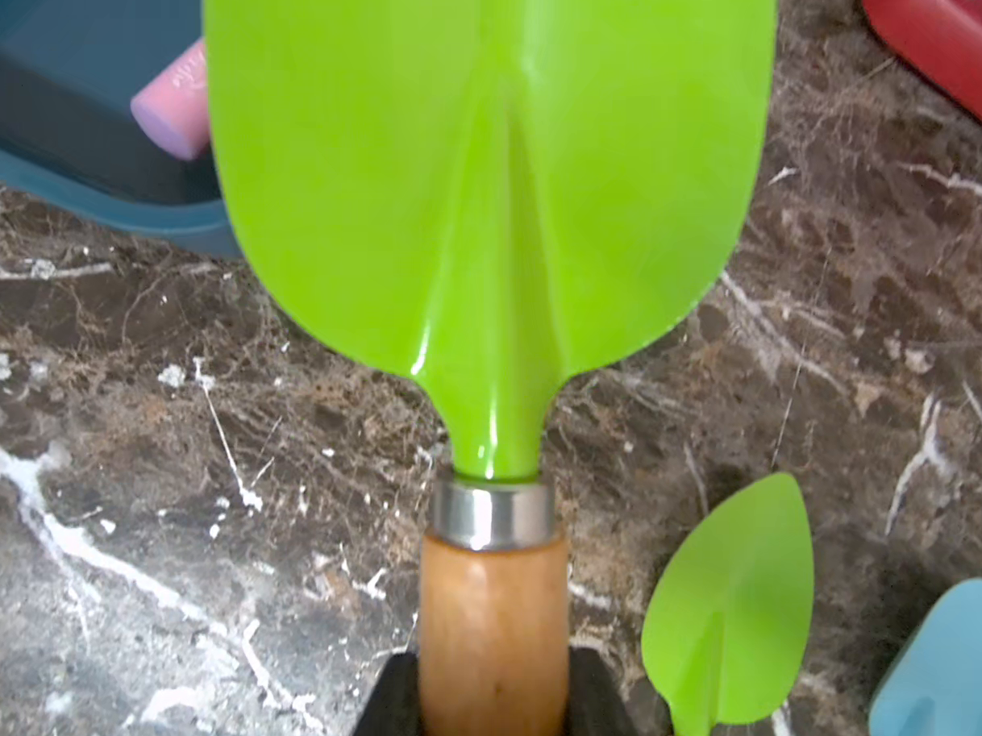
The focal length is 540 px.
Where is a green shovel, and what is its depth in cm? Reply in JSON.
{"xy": [730, 609], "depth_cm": 23.6}
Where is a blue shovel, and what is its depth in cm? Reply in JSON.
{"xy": [961, 713], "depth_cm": 23.5}
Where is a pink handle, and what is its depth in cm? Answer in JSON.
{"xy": [171, 102], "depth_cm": 19.3}
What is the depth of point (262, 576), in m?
0.21
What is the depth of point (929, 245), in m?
0.28
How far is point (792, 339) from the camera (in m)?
0.26
